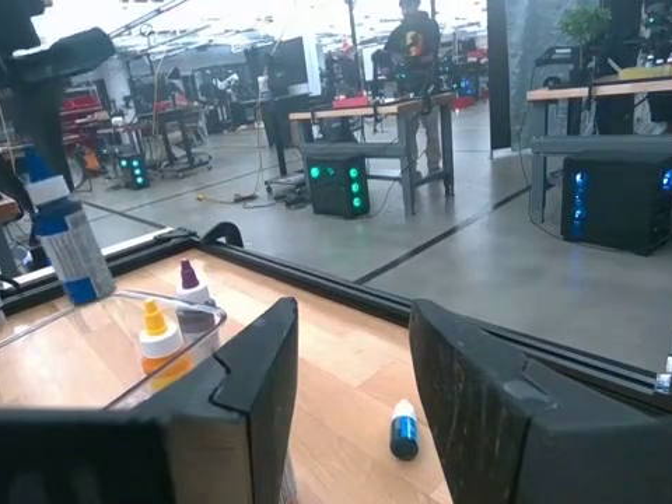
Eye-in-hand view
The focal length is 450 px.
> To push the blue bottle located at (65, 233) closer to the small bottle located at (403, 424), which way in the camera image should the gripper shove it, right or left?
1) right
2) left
1) right
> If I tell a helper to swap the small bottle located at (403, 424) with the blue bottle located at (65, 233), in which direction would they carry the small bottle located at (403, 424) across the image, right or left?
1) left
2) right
1) left
